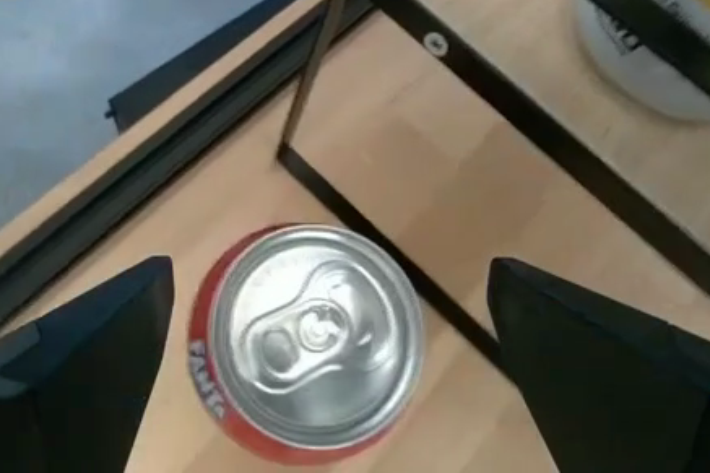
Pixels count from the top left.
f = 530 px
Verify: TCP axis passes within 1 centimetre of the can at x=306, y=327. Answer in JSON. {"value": false}
